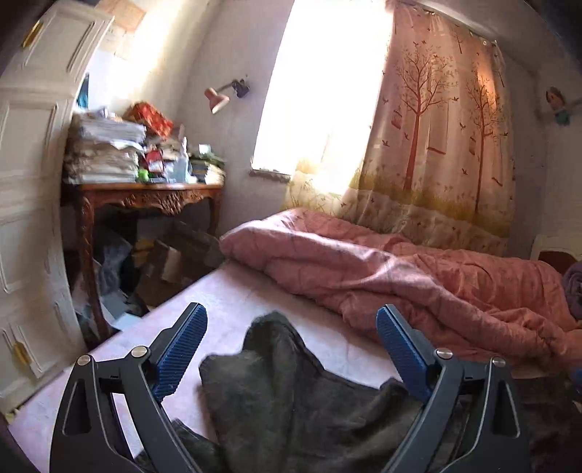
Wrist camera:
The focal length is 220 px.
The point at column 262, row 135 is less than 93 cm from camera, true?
No.

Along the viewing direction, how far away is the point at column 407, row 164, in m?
1.100 m.

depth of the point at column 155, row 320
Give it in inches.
14.0 in.

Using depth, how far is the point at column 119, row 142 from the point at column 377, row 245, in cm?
105.4 cm.

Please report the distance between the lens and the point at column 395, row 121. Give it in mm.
1013 mm.

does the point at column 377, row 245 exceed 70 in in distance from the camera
No.

